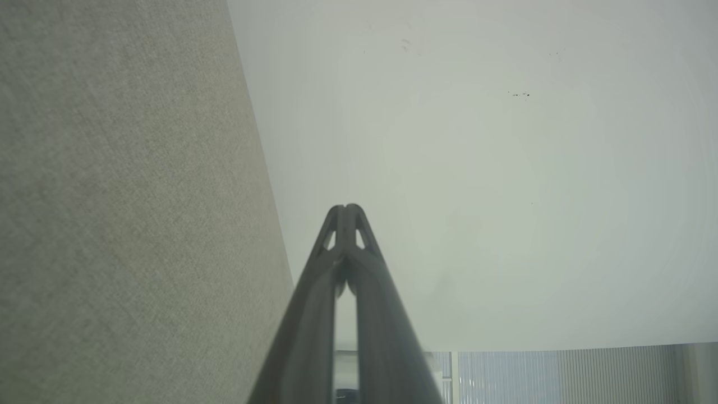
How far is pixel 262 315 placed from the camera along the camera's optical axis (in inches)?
14.18

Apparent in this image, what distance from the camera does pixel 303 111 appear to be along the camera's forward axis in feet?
1.937

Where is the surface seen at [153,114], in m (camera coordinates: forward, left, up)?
(0.174, 0.133, 0.051)

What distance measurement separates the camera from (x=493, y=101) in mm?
573

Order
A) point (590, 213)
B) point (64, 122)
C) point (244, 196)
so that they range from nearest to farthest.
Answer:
point (64, 122) < point (244, 196) < point (590, 213)

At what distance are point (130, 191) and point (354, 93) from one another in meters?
0.476

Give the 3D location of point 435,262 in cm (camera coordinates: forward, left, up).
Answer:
(85.7, -24.0, -21.9)

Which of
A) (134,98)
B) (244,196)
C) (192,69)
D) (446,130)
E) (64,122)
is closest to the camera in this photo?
(64,122)

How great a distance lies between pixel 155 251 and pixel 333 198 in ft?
1.787

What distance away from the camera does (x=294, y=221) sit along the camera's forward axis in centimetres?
76.9

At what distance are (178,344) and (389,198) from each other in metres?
0.571

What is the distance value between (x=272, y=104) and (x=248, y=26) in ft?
0.484

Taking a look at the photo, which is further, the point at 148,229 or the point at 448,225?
the point at 448,225

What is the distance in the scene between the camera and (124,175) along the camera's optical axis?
0.153 m

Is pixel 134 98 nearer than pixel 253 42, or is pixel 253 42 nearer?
pixel 134 98

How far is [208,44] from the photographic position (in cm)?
23.8

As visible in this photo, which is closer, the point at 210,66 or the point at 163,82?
the point at 163,82

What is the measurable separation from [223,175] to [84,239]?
138 mm

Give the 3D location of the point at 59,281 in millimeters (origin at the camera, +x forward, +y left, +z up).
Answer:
(120, 140, -42)

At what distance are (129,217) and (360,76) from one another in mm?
484

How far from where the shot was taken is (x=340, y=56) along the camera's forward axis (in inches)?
20.77

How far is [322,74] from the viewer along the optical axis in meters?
0.547

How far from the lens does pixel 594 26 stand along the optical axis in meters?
0.485
